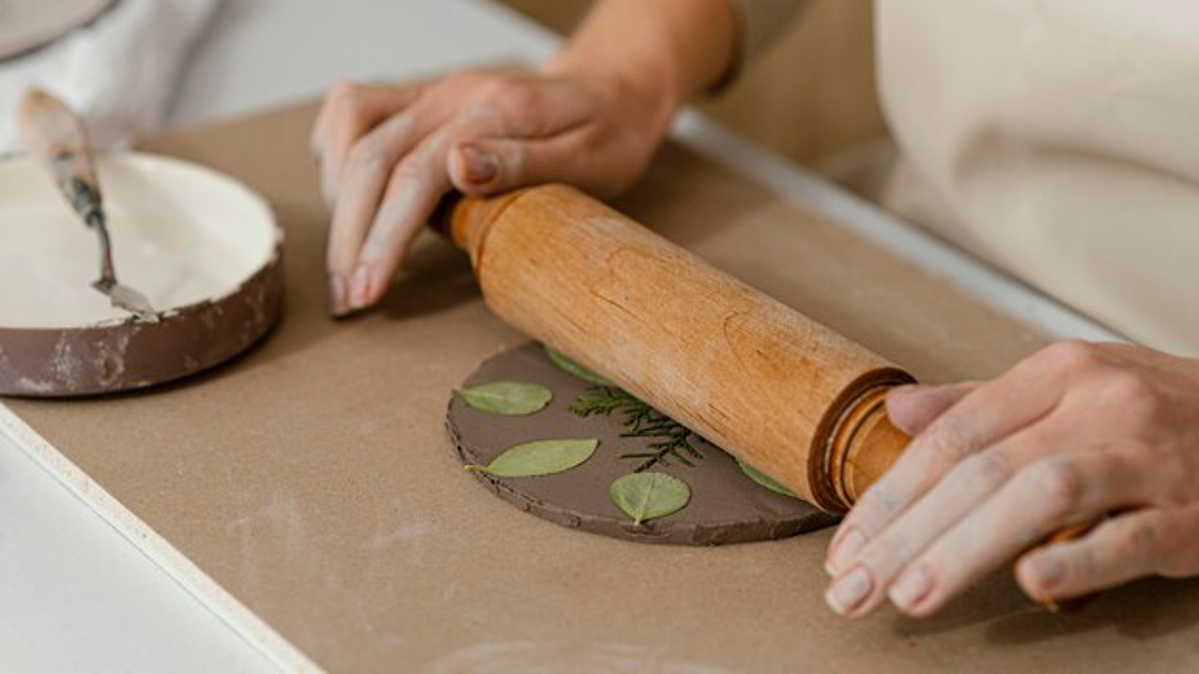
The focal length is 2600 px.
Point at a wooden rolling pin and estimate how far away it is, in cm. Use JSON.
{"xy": [688, 341], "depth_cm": 116.6}
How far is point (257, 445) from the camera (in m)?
1.209
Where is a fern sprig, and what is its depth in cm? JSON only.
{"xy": [640, 426], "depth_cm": 120.8}
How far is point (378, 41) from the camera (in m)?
1.706
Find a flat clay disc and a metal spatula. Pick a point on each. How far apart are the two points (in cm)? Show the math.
Flat clay disc: pixel (594, 477), depth ~ 116.4 cm
Metal spatula: pixel (77, 184), depth ~ 133.7 cm
Gap across the image ~ 30.1 cm
Depth gap = 133.7 - 116.4 = 17.3 cm
Straight-line distance = sqrt(gap across the image**2 + depth gap**2) = sqrt(30.1**2 + 17.3**2) = 34.7 cm
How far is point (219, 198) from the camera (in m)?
1.357
